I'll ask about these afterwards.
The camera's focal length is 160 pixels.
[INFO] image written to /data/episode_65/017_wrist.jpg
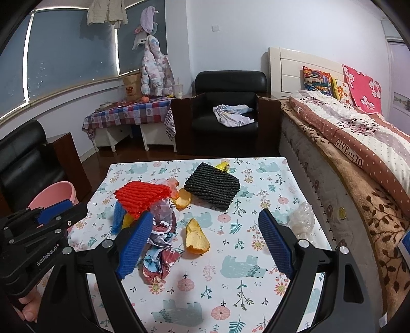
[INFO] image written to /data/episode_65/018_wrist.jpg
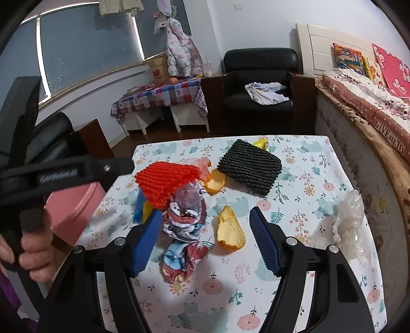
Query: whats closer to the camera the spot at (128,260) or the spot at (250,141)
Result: The spot at (128,260).
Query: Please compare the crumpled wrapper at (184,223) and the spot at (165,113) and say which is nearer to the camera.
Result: Going with the crumpled wrapper at (184,223).
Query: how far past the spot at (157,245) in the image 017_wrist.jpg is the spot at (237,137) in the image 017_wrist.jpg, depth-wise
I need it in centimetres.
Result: Around 105 cm, I think.
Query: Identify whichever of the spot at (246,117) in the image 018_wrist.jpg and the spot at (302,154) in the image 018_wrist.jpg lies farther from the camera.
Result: The spot at (246,117) in the image 018_wrist.jpg is the farther one.
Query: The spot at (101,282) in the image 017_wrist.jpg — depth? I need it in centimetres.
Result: Approximately 4 cm.
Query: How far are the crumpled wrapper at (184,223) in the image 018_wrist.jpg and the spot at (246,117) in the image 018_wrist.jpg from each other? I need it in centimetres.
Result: They're about 118 cm apart.
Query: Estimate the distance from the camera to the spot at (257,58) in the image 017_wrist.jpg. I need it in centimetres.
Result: Roughly 144 cm from the viewpoint.
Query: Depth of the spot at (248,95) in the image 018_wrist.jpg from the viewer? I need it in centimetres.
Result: 113 cm.
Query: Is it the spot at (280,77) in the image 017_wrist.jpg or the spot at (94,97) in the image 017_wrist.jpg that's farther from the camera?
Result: The spot at (94,97) in the image 017_wrist.jpg is farther.
